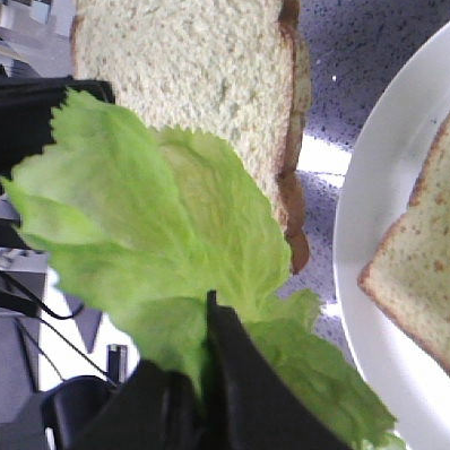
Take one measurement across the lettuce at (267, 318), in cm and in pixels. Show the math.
Real size ≈ 9.6 cm
Edges: (55, 142), (393, 423)
Apparent size = √((393 - 55)² + (423 - 142)²) = 440 px
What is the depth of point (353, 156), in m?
0.258
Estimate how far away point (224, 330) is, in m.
0.101
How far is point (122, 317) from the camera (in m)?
0.094
